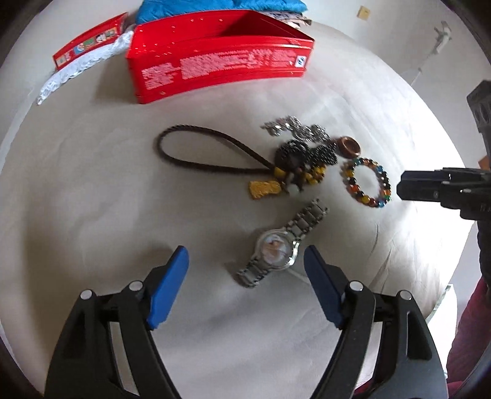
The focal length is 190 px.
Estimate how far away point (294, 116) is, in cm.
19.7
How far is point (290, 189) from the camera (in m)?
0.156
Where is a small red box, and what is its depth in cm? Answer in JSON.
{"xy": [176, 54], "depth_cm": 14.6}
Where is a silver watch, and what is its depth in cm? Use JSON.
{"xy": [276, 247], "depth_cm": 13.5}
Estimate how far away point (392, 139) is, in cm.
21.4
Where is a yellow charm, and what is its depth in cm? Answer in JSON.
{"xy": [258, 189], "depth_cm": 15.2}
